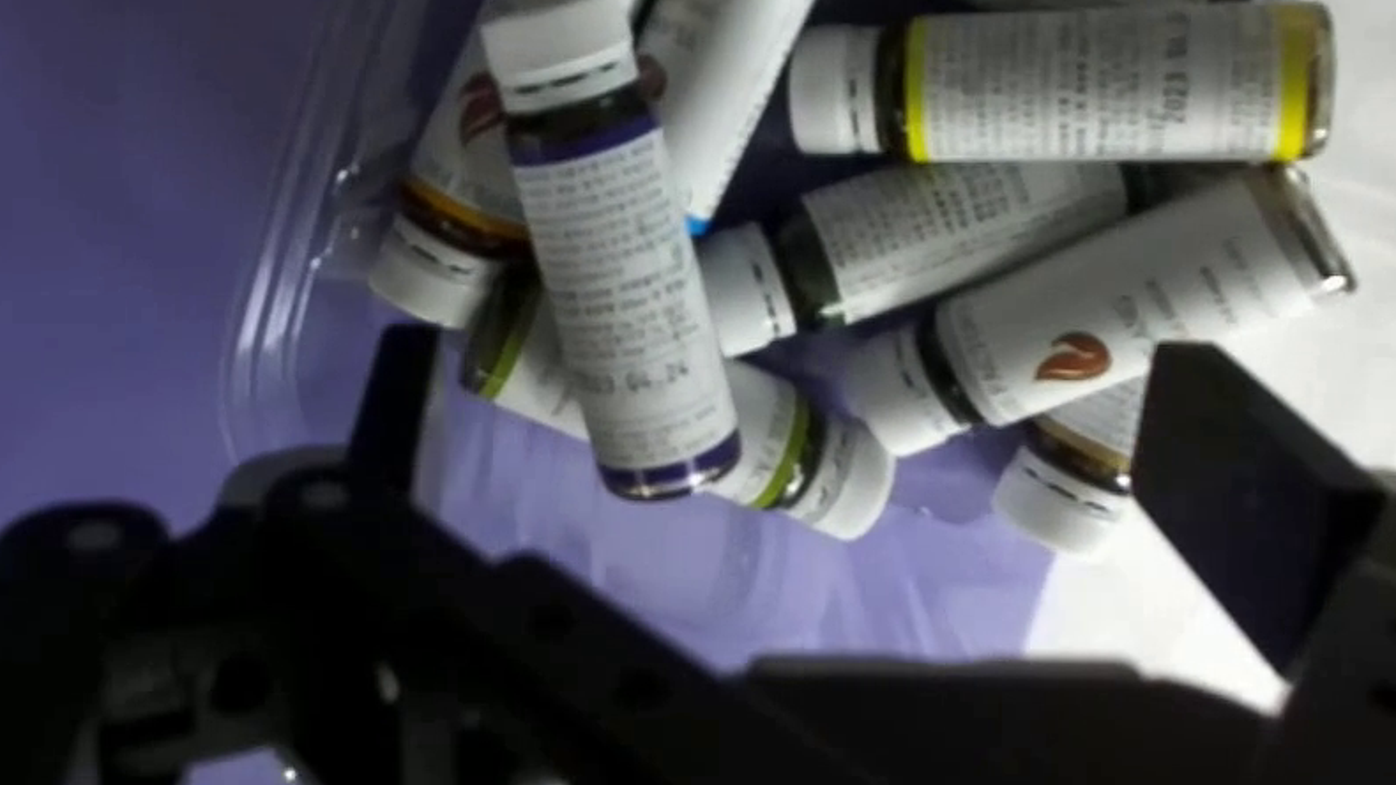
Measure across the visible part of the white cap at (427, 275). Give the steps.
Actual size ≈ 2.0 cm
Edge pixels: (378, 253), (483, 301)
Size in pixels = sqrt((483 - 378)^2 + (301 - 253)^2) = 115 px
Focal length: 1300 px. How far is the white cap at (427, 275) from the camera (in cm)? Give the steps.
Depth = focal length * actual size / size in pixels = 1300 * 2.0 / 115 = 22.6 cm
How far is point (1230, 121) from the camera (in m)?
0.189
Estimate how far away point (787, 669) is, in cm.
10.0
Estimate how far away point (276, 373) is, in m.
0.243
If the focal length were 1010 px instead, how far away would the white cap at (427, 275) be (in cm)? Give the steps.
Depth = focal length * actual size / size in pixels = 1010 * 2.0 / 115 = 17.6 cm
